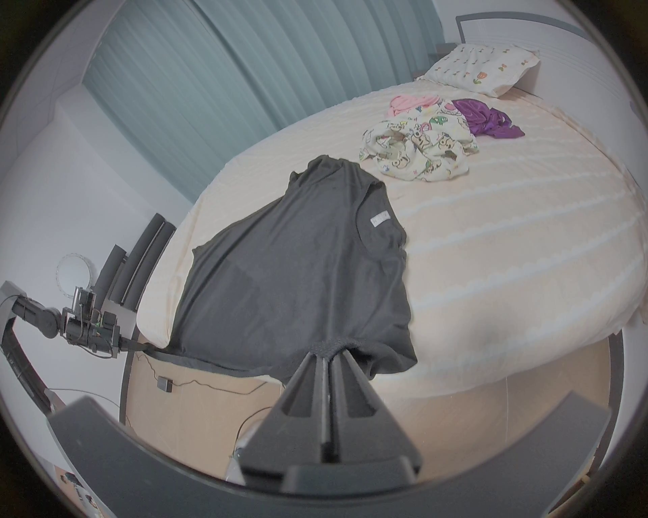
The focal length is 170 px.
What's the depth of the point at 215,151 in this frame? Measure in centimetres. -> 153.9 cm or so.
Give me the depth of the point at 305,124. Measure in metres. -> 0.899 m.
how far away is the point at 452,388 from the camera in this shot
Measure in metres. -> The point at 452,388 sits about 0.144 m away.
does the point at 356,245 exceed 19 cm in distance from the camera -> yes
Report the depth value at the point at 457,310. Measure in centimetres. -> 16.7 cm or so.
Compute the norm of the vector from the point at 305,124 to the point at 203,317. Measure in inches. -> roughly 44.0 in
